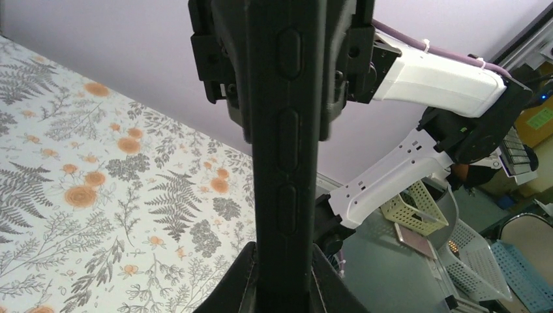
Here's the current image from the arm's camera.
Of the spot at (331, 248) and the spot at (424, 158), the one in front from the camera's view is the spot at (424, 158).
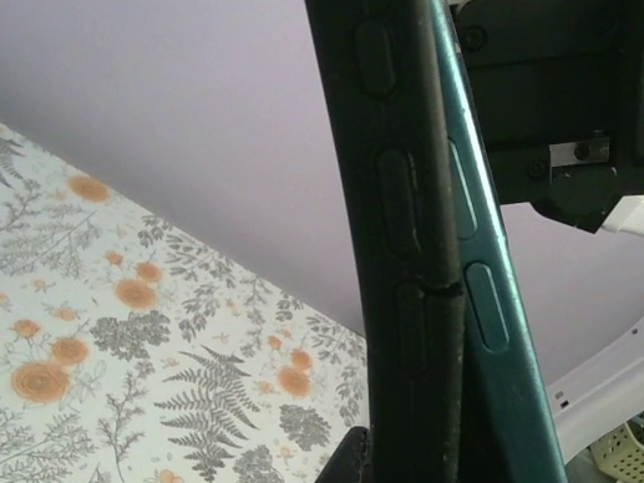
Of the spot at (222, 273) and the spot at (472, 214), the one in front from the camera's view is the spot at (472, 214).
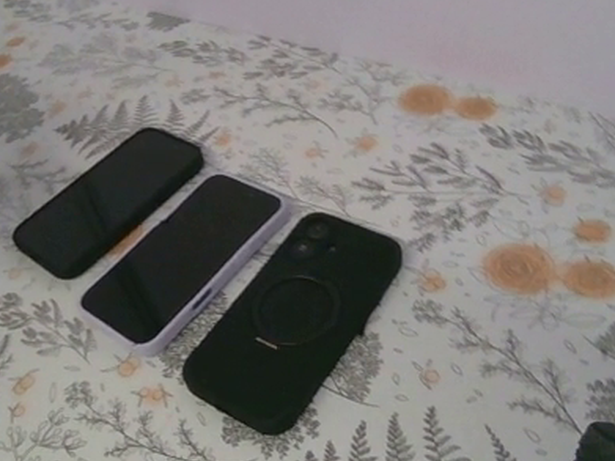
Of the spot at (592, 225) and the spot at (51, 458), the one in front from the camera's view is the spot at (51, 458).
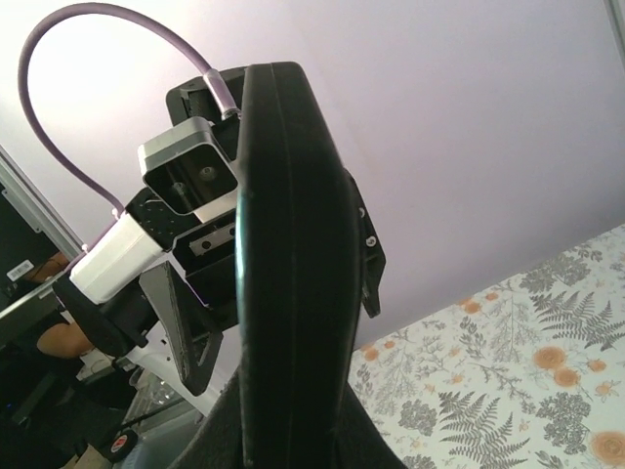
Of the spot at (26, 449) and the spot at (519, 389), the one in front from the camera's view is the spot at (519, 389).
